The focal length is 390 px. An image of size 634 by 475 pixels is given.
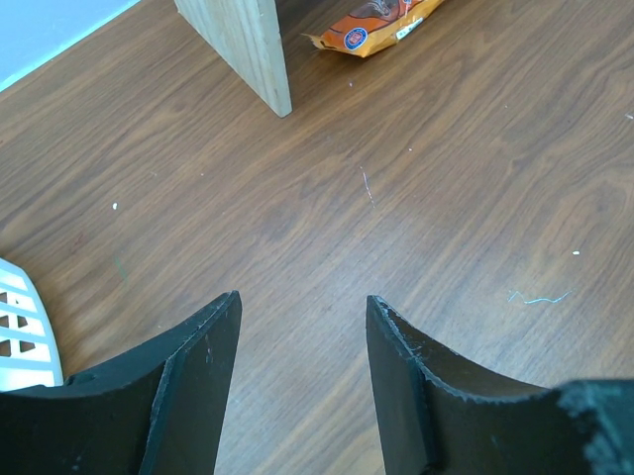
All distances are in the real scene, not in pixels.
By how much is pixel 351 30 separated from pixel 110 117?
267 millimetres

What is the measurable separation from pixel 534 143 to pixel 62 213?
0.462 meters

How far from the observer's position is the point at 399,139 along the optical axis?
382 millimetres

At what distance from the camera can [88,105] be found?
40.7cm

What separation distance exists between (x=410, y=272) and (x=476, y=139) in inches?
6.09

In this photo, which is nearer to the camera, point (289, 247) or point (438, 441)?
point (438, 441)

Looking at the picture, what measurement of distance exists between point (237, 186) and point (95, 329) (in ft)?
0.577

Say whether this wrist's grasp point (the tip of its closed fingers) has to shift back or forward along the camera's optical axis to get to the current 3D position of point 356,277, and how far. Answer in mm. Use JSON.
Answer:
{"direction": "forward", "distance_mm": 189}

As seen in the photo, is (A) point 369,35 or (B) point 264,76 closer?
(B) point 264,76

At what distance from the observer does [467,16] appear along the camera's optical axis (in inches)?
17.00

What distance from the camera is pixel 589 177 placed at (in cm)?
36.2

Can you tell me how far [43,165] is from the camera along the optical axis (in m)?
0.385

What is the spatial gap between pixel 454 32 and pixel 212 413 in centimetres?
45.7

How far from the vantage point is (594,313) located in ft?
1.053

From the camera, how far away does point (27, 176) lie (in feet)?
1.249

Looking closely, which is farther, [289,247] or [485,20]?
[485,20]

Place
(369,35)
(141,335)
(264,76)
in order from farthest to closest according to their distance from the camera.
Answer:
(369,35), (264,76), (141,335)

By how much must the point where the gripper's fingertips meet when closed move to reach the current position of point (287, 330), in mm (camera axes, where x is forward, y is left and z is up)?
(176, 22, -51)

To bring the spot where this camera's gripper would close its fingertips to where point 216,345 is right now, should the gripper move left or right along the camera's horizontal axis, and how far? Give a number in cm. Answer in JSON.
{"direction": "left", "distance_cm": 2.4}

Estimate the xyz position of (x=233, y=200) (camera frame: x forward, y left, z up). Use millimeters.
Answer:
(365, 85, 38)

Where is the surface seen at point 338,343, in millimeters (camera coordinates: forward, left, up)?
(319, -12, -85)

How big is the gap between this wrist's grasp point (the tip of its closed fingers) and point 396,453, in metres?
0.068

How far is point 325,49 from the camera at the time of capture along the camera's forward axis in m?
0.422

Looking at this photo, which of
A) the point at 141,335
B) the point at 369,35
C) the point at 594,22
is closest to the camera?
the point at 141,335

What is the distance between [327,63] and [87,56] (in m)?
0.271

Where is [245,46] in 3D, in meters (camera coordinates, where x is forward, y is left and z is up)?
(0.340, 0.069, 0.173)

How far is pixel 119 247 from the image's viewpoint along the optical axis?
35.3cm
